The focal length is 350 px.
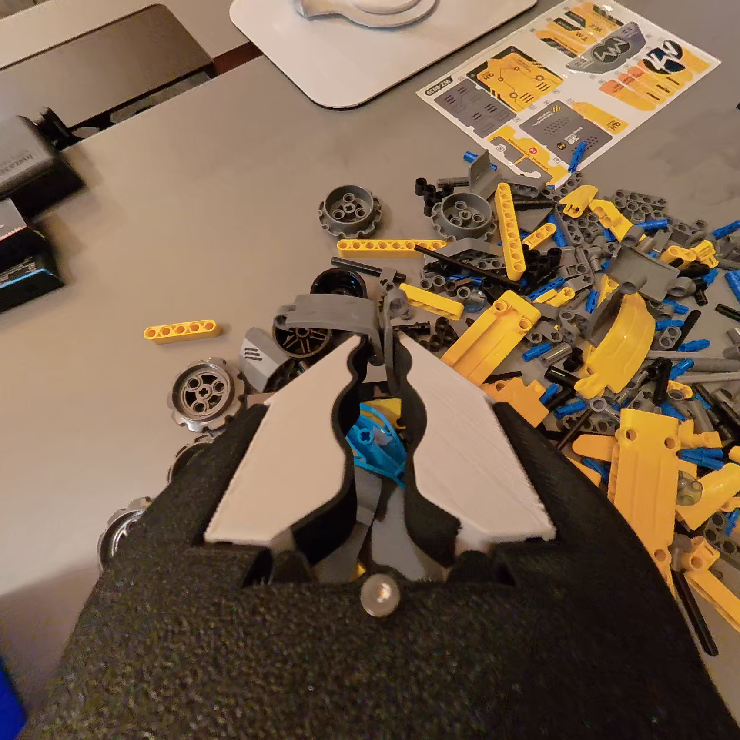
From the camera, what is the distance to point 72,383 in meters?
0.202

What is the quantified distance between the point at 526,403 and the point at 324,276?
12.6 centimetres

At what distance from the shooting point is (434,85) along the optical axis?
26.5 cm

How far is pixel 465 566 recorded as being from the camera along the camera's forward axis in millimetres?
58

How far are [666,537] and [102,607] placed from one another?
193mm

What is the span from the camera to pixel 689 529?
154mm

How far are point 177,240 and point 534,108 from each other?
26.6 centimetres

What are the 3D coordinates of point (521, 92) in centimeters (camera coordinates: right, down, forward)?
(11.3, -20.6, 25.7)

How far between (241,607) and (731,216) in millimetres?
323

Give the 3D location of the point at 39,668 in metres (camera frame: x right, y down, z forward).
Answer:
(-0.144, 0.131, 0.159)

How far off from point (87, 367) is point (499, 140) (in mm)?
300

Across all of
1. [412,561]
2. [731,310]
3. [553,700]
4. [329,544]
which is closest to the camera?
[553,700]

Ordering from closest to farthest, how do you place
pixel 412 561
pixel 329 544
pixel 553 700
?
pixel 553 700 → pixel 329 544 → pixel 412 561

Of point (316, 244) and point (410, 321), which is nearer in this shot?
point (410, 321)

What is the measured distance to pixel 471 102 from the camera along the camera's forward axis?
0.842ft

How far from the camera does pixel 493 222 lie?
209 mm

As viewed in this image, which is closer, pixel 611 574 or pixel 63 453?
pixel 611 574

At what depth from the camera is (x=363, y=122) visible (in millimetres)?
256

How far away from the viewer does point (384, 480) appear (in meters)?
0.176

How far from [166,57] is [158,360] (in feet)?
0.860

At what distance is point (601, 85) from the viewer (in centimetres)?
25.5

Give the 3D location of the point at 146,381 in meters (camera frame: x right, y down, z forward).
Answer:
(-0.124, 0.007, 0.201)

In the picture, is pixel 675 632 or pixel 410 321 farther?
pixel 410 321
